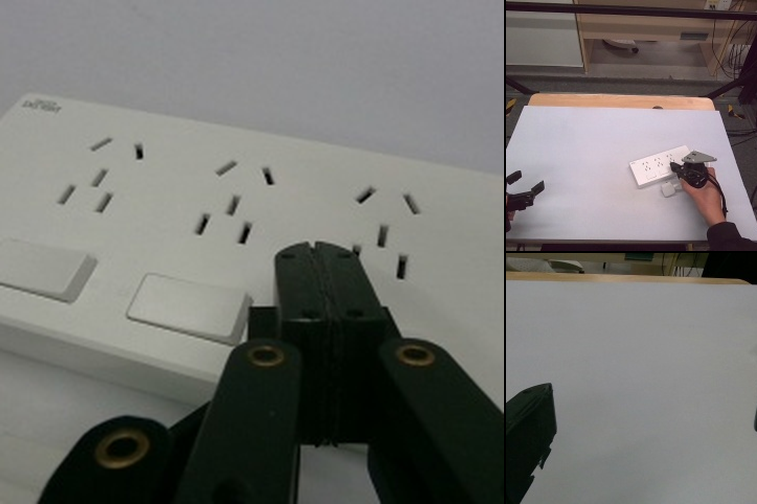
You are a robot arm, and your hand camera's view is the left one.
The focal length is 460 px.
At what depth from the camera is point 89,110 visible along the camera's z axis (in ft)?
0.538

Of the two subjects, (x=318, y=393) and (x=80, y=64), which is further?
(x=80, y=64)

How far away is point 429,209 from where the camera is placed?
131 millimetres

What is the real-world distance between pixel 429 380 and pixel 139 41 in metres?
0.227

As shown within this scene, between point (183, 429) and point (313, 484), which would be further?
point (313, 484)

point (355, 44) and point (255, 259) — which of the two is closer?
point (255, 259)

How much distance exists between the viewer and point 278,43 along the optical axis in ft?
0.749

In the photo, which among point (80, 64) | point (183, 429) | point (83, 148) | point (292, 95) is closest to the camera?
point (183, 429)

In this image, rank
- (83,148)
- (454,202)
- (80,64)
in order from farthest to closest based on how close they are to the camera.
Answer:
(80,64) → (83,148) → (454,202)

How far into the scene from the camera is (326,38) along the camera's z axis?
22.9 cm

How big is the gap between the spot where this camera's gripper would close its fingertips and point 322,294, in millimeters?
29

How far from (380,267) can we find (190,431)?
7.2 cm

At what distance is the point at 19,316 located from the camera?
0.117 meters

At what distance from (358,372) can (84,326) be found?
70 millimetres

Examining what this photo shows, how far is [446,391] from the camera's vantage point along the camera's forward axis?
0.061 m

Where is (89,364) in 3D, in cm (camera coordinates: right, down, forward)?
(-4.3, 2.9, 12.2)

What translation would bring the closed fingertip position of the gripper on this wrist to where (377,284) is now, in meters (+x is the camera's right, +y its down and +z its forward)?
(0.018, 0.002, 0.005)

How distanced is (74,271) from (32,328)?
0.017 metres

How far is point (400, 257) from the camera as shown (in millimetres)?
122

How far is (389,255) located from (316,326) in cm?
5.4

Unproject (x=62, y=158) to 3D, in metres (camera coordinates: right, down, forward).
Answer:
(-0.061, -0.030, 0.150)

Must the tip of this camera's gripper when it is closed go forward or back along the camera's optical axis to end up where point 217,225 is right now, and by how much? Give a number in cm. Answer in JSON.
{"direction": "forward", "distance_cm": 1.9}

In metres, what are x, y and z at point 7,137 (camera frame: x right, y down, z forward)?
(-0.082, -0.039, 0.157)

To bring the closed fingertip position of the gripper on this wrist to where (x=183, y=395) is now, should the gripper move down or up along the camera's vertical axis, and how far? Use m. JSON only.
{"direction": "down", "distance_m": 0.031}

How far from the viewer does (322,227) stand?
5.06 inches

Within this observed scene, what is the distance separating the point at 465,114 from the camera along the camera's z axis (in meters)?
0.192

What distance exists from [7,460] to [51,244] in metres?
0.060
